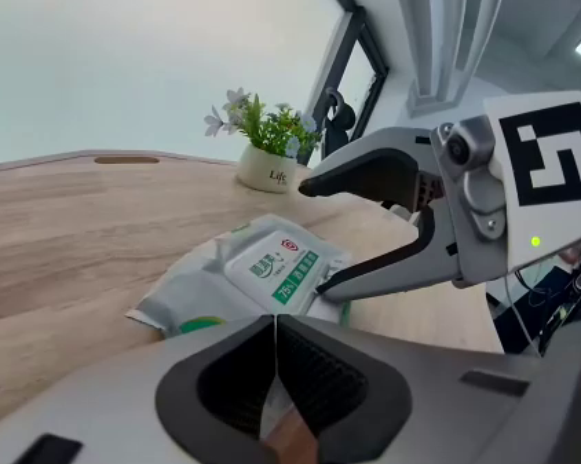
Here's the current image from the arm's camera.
**How far away does point x=231, y=281 sit from the point where this was shot? Round it. Don't use digits.**
thirteen centimetres

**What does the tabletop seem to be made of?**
It seems to be made of wood.

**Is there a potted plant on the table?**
Yes, there is.

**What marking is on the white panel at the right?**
A black-and-white square marker pattern.

**I'm checking: point x=141, y=317 further than 7 centimetres from the camera?**
yes

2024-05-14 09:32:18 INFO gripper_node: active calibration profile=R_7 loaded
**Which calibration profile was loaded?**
R_7

**Let me know the depth of the pack at x=260, y=269. Round it. Don't use digits.**
fifteen centimetres

